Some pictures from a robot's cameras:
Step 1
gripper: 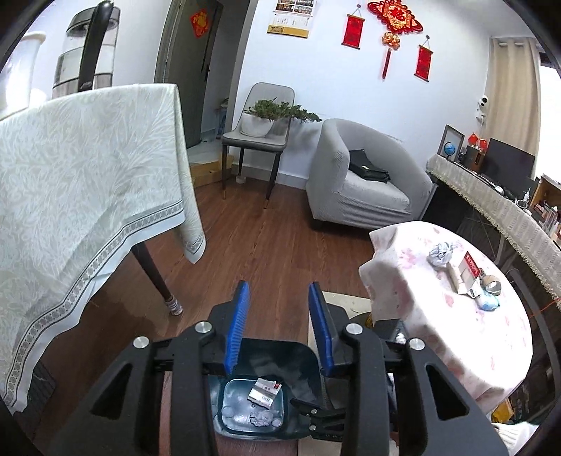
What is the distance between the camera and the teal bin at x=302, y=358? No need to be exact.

0.44 metres

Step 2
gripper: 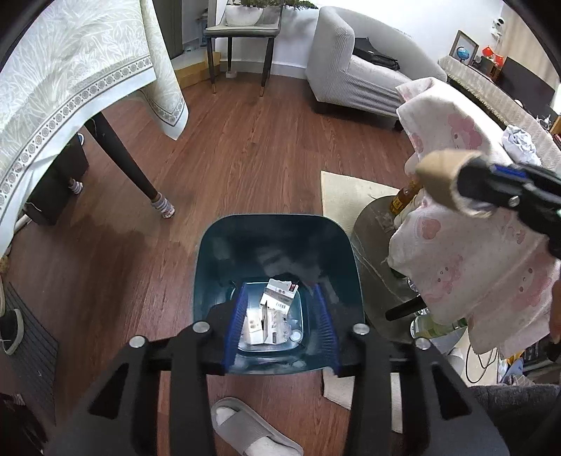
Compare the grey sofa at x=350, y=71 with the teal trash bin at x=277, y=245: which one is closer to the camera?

the teal trash bin

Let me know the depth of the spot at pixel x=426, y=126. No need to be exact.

0.21 metres

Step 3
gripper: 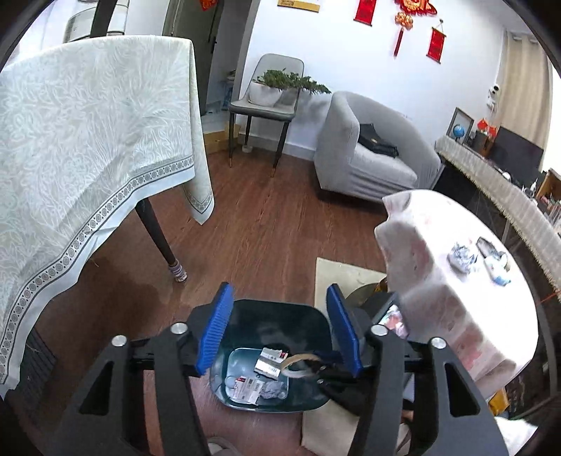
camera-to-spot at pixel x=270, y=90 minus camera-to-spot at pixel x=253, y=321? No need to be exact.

0.64 metres

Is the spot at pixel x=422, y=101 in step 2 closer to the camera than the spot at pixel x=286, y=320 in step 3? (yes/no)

yes

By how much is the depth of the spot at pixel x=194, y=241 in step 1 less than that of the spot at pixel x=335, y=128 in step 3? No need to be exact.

0.52 metres

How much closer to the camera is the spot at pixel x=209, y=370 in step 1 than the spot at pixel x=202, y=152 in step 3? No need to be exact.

0.36 metres

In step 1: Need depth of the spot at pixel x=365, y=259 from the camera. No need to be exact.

1.18 metres

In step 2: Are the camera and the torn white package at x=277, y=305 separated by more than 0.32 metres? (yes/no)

yes

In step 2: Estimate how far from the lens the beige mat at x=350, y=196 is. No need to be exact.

0.75 metres

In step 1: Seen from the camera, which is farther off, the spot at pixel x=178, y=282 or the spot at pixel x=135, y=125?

the spot at pixel x=178, y=282

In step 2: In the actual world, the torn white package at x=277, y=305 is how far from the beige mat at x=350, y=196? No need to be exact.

0.47 metres

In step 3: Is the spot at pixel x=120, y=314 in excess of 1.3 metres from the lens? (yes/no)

no

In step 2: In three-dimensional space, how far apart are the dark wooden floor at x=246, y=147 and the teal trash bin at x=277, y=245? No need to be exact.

0.57 metres

